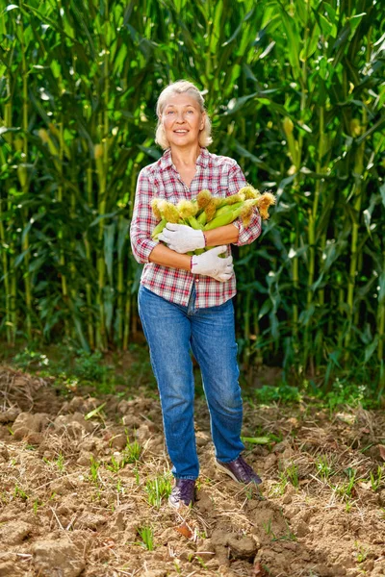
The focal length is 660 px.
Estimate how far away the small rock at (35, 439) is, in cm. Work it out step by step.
Endpoints: (26, 438), (43, 438)
Real span ≈ 8.9 cm
Span in pixels = 43 − 26 = 17 px
Distance from the camera = focal length × real span ÷ span in pixels = 660 × 8.9 ÷ 17 = 345.5 cm
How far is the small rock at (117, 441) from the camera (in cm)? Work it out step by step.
Endpoints: (109, 441), (127, 441)
Real span ≈ 9.5 cm
Span in pixels = 127 − 109 = 18 px
Distance from the camera = focal length × real span ÷ span in pixels = 660 × 9.5 ÷ 18 = 348.3 cm
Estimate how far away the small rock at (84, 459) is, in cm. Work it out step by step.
Endpoints: (77, 458), (93, 458)
Real span ≈ 7.9 cm
Span in pixels = 93 − 77 = 16 px
Distance from the camera = focal length × real span ÷ span in pixels = 660 × 7.9 ÷ 16 = 325.9 cm
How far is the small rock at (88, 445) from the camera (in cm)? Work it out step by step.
Endpoints: (79, 445), (96, 445)
Real span ≈ 9.0 cm
Span in pixels = 96 − 79 = 17 px
Distance from the camera = focal length × real span ÷ span in pixels = 660 × 9.0 ÷ 17 = 349.4 cm
